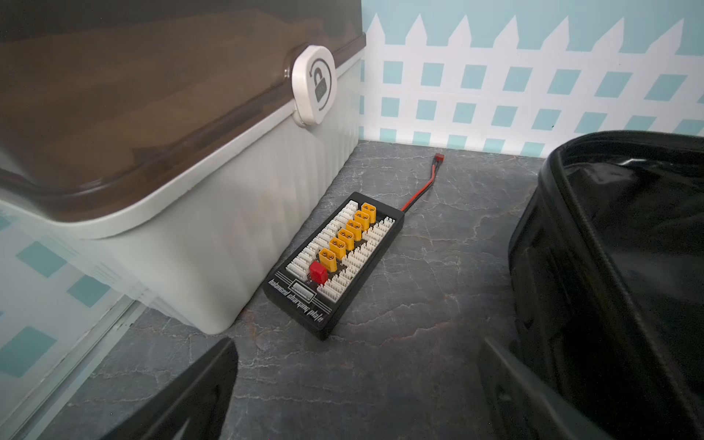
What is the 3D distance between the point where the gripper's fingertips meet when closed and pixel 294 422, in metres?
0.103

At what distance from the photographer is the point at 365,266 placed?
0.219 m

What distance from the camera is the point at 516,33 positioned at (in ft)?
1.060

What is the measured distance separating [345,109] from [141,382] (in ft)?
0.957

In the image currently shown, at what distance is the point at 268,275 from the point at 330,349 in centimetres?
7.7

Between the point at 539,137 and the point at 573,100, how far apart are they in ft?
0.188

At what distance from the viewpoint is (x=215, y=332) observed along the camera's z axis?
18.8 cm

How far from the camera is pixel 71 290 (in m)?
0.228

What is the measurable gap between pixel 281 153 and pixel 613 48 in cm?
43.4

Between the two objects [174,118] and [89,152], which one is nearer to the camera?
[89,152]

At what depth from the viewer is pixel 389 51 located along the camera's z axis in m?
0.364

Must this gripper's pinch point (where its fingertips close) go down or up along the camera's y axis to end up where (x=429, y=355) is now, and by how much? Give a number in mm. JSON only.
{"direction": "down", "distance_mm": 47}

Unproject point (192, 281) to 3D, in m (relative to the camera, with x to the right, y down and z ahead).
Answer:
(-0.096, 0.037, 0.146)

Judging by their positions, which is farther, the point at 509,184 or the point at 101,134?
the point at 509,184

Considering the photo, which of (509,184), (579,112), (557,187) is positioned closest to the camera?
(557,187)

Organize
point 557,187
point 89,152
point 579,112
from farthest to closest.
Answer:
point 579,112, point 557,187, point 89,152

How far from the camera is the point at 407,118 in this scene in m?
0.415

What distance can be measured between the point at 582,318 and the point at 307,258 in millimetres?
185

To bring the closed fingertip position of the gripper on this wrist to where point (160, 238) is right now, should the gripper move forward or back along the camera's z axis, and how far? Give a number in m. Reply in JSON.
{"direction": "forward", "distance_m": 0.024}

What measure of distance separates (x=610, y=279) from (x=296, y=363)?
0.598 feet

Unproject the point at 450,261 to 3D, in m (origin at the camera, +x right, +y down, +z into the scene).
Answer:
(0.094, 0.042, 0.241)

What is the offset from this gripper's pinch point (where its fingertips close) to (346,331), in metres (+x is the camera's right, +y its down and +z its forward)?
(-0.006, 0.036, 0.100)

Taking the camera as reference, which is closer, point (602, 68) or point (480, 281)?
point (480, 281)

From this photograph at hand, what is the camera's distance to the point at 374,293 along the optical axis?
0.218 meters

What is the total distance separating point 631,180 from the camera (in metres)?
0.186

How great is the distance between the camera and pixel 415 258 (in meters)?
0.244

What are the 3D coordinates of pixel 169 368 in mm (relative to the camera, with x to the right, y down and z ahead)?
(-134, 105, 179)
